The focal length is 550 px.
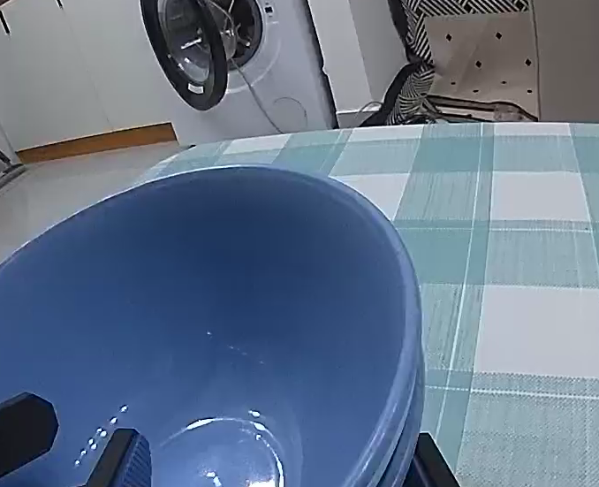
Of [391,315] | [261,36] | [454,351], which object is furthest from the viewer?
[261,36]

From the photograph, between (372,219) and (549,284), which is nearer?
(372,219)

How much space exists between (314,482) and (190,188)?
0.110 m

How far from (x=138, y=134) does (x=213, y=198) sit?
2.145 metres

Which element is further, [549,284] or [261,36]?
[261,36]

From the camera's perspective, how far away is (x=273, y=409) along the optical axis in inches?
6.94

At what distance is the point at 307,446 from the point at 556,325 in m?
0.190

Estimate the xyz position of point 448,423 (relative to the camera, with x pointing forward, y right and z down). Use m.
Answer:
(0.246, 0.073, 0.086)

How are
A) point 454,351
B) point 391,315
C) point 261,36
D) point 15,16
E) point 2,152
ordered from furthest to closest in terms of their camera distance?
point 2,152 → point 15,16 → point 261,36 → point 454,351 → point 391,315

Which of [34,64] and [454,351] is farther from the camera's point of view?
[34,64]

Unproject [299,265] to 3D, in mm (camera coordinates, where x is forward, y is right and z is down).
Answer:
(173, 0, 7)

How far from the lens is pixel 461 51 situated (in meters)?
1.917

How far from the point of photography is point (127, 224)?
201mm

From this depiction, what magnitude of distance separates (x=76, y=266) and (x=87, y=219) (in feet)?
0.062

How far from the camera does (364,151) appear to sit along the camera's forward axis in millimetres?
524

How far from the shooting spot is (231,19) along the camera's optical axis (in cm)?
156.4

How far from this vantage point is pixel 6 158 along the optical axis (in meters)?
2.489

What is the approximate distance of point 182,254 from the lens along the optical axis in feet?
0.654

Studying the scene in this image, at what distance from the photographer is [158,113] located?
207.5 centimetres

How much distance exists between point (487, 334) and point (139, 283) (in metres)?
0.191

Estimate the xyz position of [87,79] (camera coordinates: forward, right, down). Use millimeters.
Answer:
(2096, -880, -716)

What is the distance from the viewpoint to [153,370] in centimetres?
19.9

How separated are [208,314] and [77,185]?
206.7 centimetres
